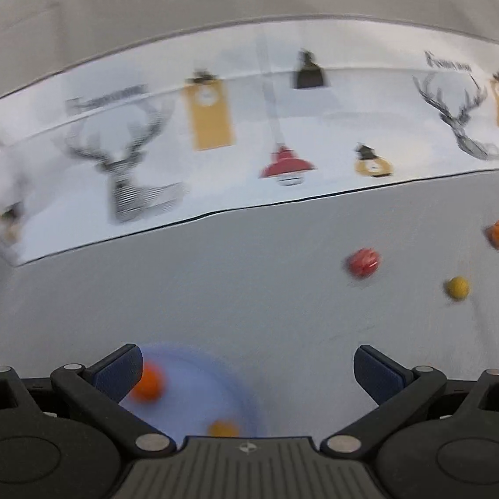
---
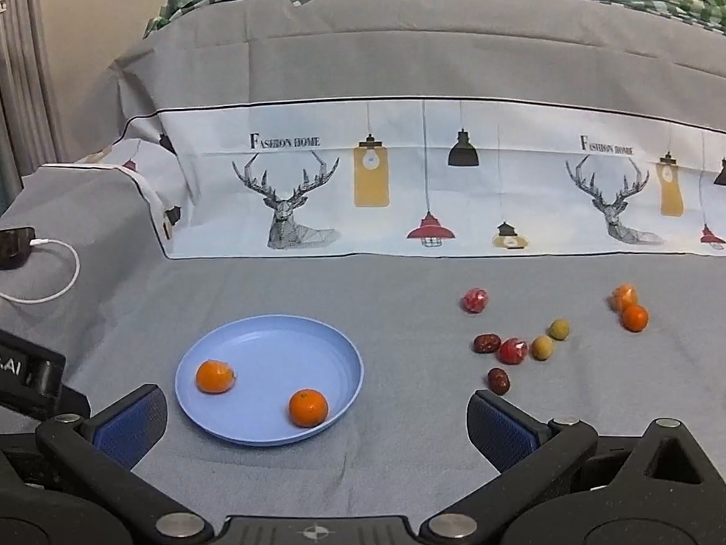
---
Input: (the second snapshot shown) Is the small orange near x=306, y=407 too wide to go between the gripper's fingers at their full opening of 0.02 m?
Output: yes
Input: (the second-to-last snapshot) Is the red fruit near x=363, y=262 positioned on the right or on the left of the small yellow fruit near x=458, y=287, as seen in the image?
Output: left
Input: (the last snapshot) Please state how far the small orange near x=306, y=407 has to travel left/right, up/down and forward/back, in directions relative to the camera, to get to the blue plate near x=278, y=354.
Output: left: 0.035 m, then up: 0.036 m, then forward: 0.099 m
